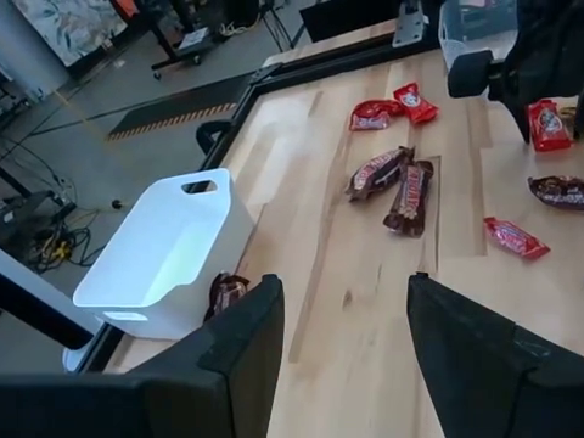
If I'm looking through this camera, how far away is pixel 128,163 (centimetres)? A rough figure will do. 325 centimetres
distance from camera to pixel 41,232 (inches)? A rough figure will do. 118 inches
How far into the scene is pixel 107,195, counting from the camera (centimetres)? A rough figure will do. 300 centimetres
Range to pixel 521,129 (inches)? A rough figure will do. 16 inches
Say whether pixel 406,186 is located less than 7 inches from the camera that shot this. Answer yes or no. no
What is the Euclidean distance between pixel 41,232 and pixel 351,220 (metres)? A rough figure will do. 3.19 metres
